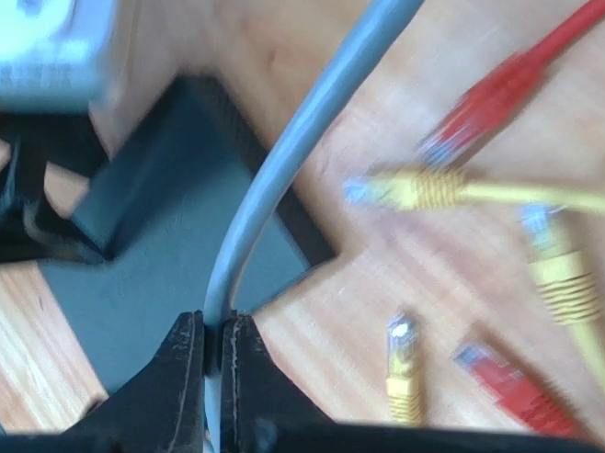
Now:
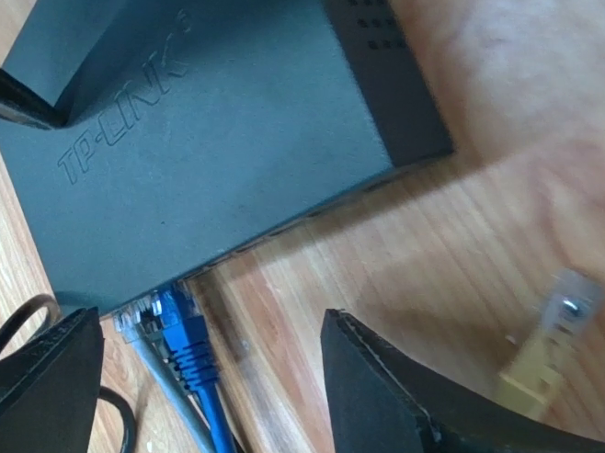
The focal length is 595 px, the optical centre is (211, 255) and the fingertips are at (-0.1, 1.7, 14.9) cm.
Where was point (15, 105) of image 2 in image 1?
[81, 242]
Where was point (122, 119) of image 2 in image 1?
[149, 260]
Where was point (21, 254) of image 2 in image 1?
[68, 386]
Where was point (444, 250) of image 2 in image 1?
[329, 320]
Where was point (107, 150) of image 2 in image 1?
[140, 279]
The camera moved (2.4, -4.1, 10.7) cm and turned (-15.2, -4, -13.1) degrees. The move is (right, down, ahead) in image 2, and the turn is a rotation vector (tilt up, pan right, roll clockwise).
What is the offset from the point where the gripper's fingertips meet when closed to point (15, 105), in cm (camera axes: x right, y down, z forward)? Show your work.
Match in image 1: (81, 242)
Lens distortion: small
Corrected for the turn = (81, 242) rotated by (15.2, 4, 13.1) degrees = (144, 56)
Shift in x = 144 − 15 = 129 px
Pixels from centre = 144 − 211 = -67 px
Depth = (focal length × move right − pixels from centre × move ahead) ÷ shift = (595 × 2.4 − (-67) × 10.7) ÷ 129 = (1428 − (-716.9)) ÷ 129 = 2144.9 ÷ 129 = 16.6 cm
Right of the camera = (x − centre x) × depth ÷ focal length = (15 − 211) × 16.6 ÷ 595 = -5.5 cm
Down from the camera = (y − centre y) × depth ÷ focal length = (105 − 255) × 16.6 ÷ 595 = -4.2 cm
From the fingertips = (right, down, depth) − fingertips = (-5.5, -4.2, 16.6) − (-0.1, 1.7, 14.9) = (-5.4, -5.9, 1.7) cm
Would closing now pinch that exact spot? no
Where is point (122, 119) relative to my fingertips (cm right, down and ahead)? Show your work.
Match in image 1: (149, 260)
Lens distortion: small
Corrected for the turn = (149, 260) rotated by (15.2, 4, 13.1) degrees = (208, 90)
Shift in x = 208 − 122 = 86 px
Pixels from centre = 208 − 211 = -3 px
Depth = (focal length × move right − pixels from centre × move ahead) ÷ shift = (595 × 2.4 − (-3) × 10.7) ÷ 86 = (1428 − (-32.1)) ÷ 86 = 1460.1 ÷ 86 = 17.0 cm
Right of the camera = (x − centre x) × depth ÷ focal length = (122 − 211) × 17.0 ÷ 595 = -2.5 cm
Down from the camera = (y − centre y) × depth ÷ focal length = (119 − 255) × 17.0 ÷ 595 = -3.9 cm
From the fingertips = (right, down, depth) − fingertips = (-2.5, -3.9, 17.0) − (-0.1, 1.7, 14.9) = (-2.4, -5.6, 2.1) cm
Would closing now pinch that exact spot? no
